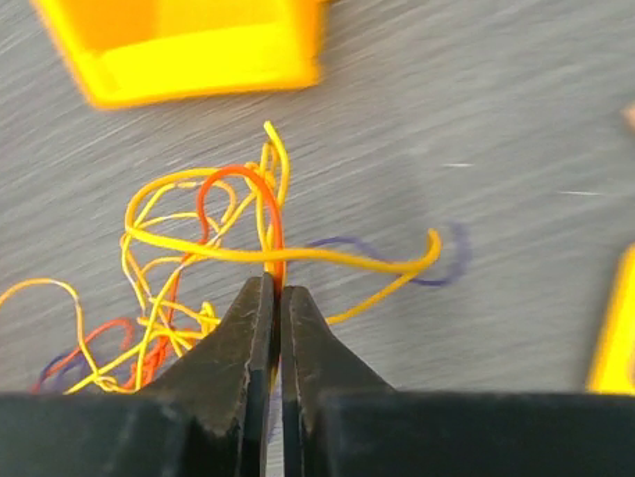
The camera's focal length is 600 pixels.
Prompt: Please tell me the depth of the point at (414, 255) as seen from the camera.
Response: That's 10.0 in.

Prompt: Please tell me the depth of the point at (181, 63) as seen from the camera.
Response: That's 10.4 in.

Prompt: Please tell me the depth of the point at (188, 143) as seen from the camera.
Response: That's 12.0 in.

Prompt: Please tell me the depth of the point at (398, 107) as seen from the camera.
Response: That's 10.5 in.

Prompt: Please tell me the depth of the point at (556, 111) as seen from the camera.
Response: That's 9.5 in.

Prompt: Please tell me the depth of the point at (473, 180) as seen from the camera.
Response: That's 9.8 in.

